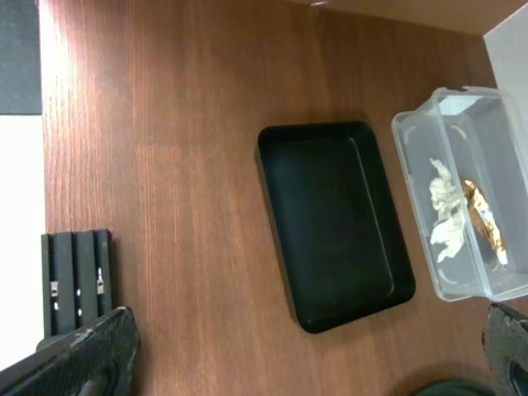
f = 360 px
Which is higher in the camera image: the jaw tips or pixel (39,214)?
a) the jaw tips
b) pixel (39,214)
b)
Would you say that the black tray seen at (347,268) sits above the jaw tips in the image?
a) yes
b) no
a)
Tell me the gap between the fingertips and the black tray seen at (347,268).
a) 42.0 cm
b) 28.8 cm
a)
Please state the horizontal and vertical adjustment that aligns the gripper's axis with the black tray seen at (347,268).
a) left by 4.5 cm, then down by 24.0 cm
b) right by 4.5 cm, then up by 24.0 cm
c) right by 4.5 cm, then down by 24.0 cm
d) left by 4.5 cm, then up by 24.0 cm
c)
